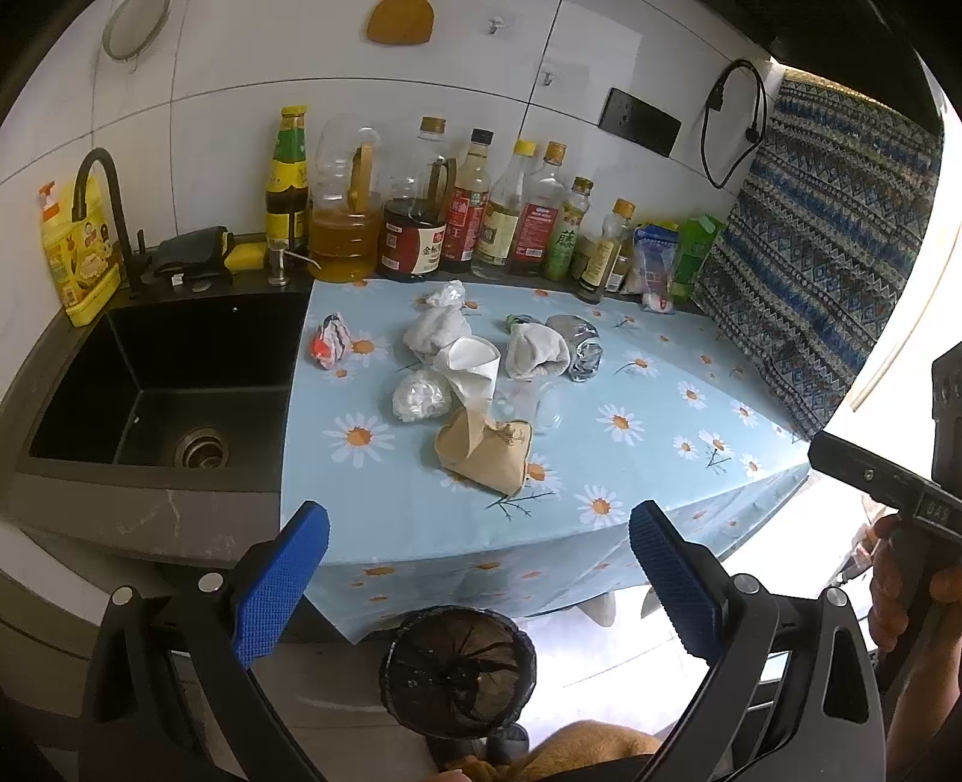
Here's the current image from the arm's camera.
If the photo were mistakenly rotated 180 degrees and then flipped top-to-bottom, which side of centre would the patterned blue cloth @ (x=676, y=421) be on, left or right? Left
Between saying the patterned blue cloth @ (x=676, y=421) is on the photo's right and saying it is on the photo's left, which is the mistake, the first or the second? The second
